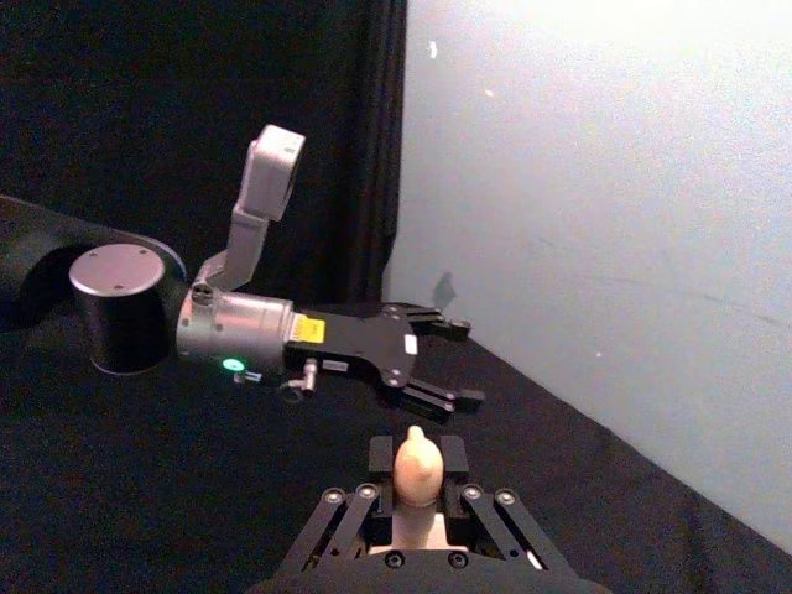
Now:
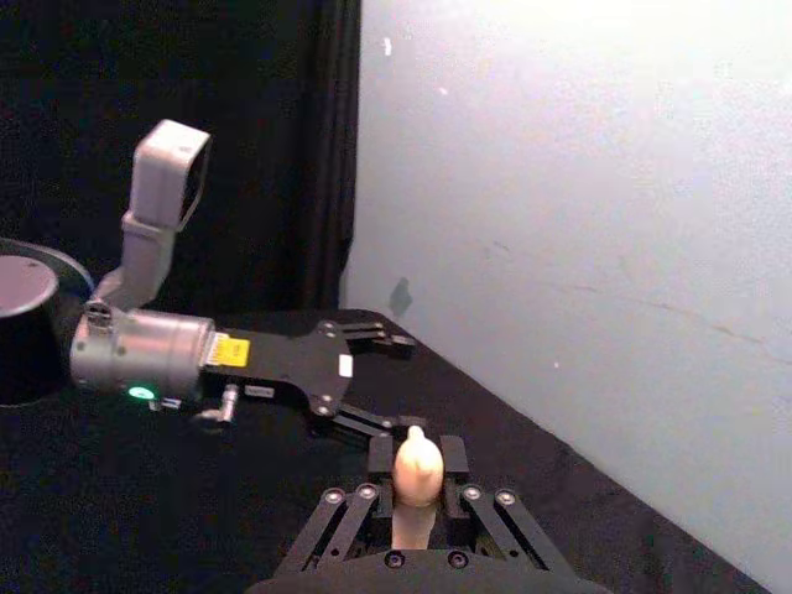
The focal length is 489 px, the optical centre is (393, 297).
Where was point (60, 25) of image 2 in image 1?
[133, 36]
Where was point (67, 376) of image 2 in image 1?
[173, 349]
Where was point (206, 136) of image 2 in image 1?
[302, 139]
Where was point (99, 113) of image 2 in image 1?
[165, 115]
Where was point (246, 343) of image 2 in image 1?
[322, 323]
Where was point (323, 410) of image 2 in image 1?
[394, 382]
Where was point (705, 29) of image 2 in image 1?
[755, 30]
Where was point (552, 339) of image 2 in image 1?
[596, 330]
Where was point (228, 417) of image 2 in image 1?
[310, 386]
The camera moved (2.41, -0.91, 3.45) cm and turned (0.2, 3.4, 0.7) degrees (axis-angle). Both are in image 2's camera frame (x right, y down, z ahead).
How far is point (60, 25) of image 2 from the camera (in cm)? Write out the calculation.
In image 1: (133, 36)
Lens distortion: small
Corrected for the turn = (133, 36) rotated by (-0.2, -3.4, -0.7) degrees = (92, 33)
Shift in x = 92 − 60 = 32 px
Pixels from centre = 92 − 393 = -301 px
Depth = (focal length × move right − pixels from centre × move ahead) ÷ shift = (489 × 2.41 − (-301) × 3.45) ÷ 32 = (1178.49 − (-1038.45)) ÷ 32 = 2216.94 ÷ 32 = 69.3 cm
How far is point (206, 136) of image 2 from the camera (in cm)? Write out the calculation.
In image 1: (302, 139)
Lens distortion: small
Corrected for the turn = (302, 139) rotated by (-0.2, -3.4, -0.7) degrees = (270, 140)
Shift in x = 270 − 206 = 64 px
Pixels from centre = 270 − 393 = -123 px
Depth = (focal length × move right − pixels from centre × move ahead) ÷ shift = (489 × 2.41 − (-123) × 3.45) ÷ 64 = (1178.49 − (-424.35)) ÷ 64 = 1602.84 ÷ 64 = 25.0 cm
